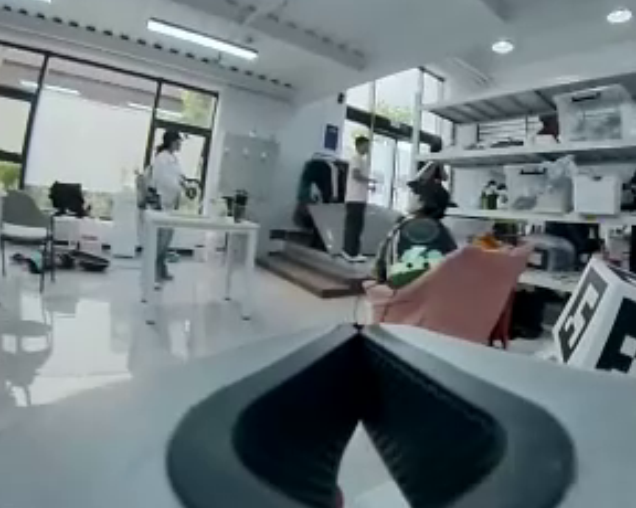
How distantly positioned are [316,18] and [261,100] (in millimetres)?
2261

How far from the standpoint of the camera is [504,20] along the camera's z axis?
6.840 ft

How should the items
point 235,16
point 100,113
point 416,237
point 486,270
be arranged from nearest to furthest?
point 486,270
point 416,237
point 235,16
point 100,113

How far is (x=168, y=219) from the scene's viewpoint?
2.295 metres

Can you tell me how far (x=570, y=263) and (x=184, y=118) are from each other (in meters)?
5.101

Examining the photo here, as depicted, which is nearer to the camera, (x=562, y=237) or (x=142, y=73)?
(x=562, y=237)

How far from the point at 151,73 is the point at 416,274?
15.870 feet

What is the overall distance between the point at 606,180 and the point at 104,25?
535.7 cm

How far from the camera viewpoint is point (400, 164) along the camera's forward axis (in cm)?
601.9

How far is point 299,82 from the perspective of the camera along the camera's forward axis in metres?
4.905

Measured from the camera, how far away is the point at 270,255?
515.0cm

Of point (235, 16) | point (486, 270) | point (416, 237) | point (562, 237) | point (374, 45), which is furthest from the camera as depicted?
point (374, 45)

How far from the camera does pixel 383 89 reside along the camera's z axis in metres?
5.310

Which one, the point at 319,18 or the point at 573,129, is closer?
the point at 573,129

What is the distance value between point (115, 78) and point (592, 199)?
5.587 meters

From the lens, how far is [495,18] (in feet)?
6.878

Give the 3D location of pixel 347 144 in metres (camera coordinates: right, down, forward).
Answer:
(0.509, -1.893, 5.560)

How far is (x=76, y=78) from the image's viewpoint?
12.216 ft

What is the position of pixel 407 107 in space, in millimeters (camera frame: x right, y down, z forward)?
(1673, -2706, 5626)

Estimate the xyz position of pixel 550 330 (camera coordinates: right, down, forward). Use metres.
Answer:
(1.611, 0.625, 2.097)

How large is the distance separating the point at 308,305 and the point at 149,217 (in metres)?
1.623

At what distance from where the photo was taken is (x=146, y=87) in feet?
13.983

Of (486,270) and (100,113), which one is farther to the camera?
(100,113)
